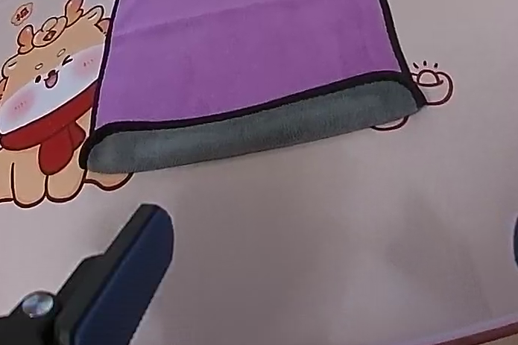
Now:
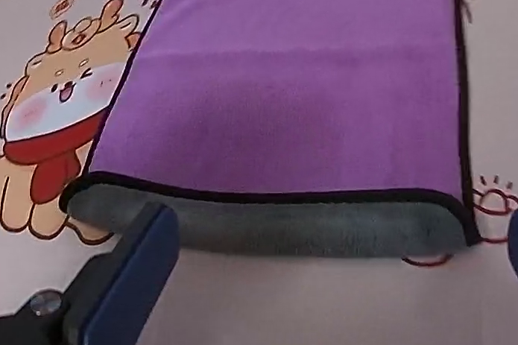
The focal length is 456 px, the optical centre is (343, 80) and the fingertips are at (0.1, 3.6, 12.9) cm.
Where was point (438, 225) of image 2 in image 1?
[394, 95]
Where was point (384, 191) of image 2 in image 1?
[347, 80]
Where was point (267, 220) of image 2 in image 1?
[262, 123]
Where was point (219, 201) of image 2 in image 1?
[219, 120]
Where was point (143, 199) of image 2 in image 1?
[156, 136]
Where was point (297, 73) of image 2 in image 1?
[253, 21]
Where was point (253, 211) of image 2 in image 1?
[248, 120]
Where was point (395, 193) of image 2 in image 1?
[356, 79]
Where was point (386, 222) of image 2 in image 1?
[354, 101]
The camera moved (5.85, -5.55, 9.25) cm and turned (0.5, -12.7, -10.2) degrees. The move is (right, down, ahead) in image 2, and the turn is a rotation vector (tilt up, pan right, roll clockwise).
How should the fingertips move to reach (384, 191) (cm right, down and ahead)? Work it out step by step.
In image 1: (347, 80)
Lens distortion: small
Without the rotation = (347, 80) rotated by (-0.5, 12.7, 10.2) degrees = (449, 94)
Shift in y = 94 − 191 = -97 px
Pixels from centre = 94 − 80 = 14 px
Depth = (focal length × move down − pixels from centre × move ahead) / shift = (456 × (-5.55) − 14 × 9.25) / (-97) = (-2530.8 − 129.5) / (-97) = -2660.3 / (-97) = 27.4 cm
Right of the camera = (x − centre x) × depth / focal length = (384 − 343) × 27.4 / 456 = 2.5 cm
Down from the camera = (y − centre y) × depth / focal length = (191 − 80) × 27.4 / 456 = 6.7 cm
From the fingertips = (right, down, depth) − fingertips = (2.5, 6.7, 27.4) − (0.1, 3.6, 12.9) = (2.4, 3.1, 14.5) cm
Between the fingers? no
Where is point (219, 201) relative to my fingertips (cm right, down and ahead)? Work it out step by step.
In image 1: (219, 120)
Lens distortion: small
Without the rotation = (219, 120) rotated by (-0.5, 12.7, 10.2) degrees = (317, 110)
Shift in x = 317 − 219 = 98 px
Pixels from centre = 317 − 343 = -26 px
Depth = (focal length × move right − pixels from centre × move ahead) / shift = (456 × 5.85 − (-26) × 9.25) / 98 = (2667.6 − (-240.5)) / 98 = 2908.1 / 98 = 29.7 cm
Right of the camera ≈ -8.5 cm
Down from the camera ≈ 8.3 cm
From the fingertips = (right, down, depth) − fingertips = (-8.5, 8.3, 29.7) − (0.1, 3.6, 12.9) = (-8.6, 4.7, 16.8) cm
Between the fingers? no
